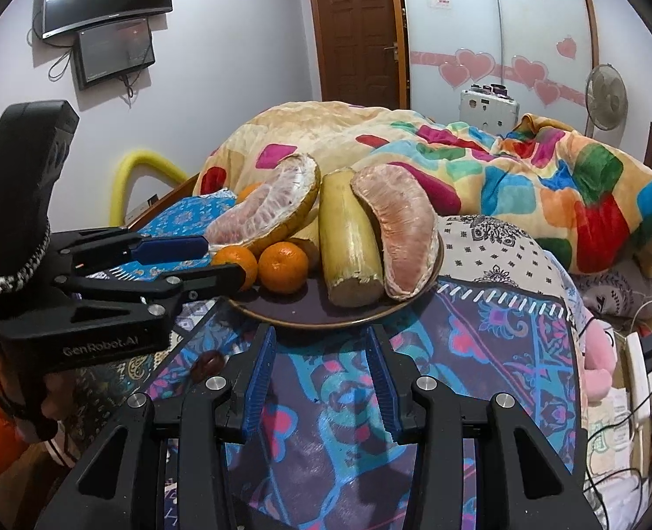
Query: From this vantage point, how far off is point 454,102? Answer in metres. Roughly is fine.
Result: 1.52 metres, roughly.
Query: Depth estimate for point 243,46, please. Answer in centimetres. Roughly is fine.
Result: The camera is 139 centimetres from point 243,46.
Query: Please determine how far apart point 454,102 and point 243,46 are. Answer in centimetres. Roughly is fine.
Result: 155 centimetres
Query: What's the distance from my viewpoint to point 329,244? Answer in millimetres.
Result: Roughly 175 millimetres.
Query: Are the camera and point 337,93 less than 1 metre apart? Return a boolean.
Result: False
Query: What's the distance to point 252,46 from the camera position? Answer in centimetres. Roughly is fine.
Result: It's about 146 centimetres away.
